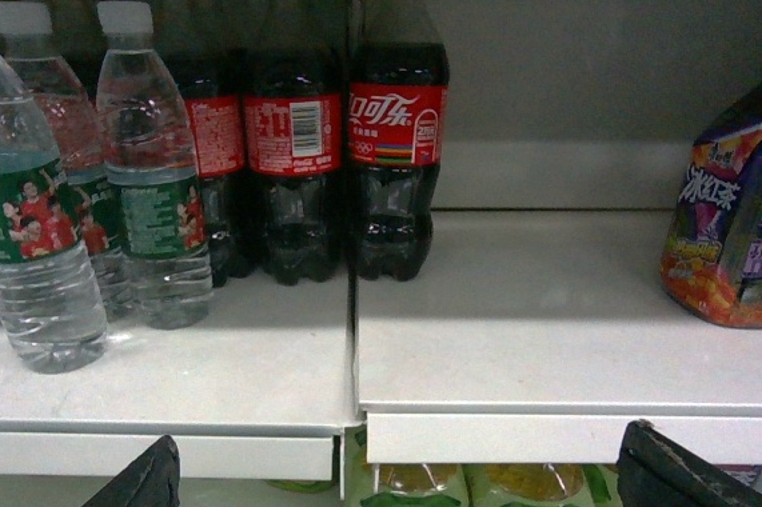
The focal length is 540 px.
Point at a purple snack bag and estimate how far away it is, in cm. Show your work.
Location: (718, 223)
Edge pixels: (710, 124), (710, 322)
Span in the image = 322 − 124 = 198 px
True span ≈ 14.5 cm
Distance from the camera = focal length × true span ÷ span in the image = 540 × 14.5 ÷ 198 = 39.5 cm
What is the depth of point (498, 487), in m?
0.412
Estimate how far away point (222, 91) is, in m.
0.405
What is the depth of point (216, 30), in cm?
41.7
